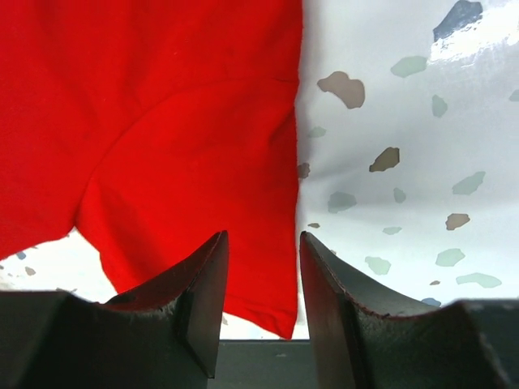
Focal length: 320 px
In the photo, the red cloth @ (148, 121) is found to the left of the gripper.
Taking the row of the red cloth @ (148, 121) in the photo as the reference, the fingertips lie below it.
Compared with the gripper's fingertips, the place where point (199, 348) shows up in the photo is lower.
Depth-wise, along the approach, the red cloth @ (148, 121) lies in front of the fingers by 50mm.
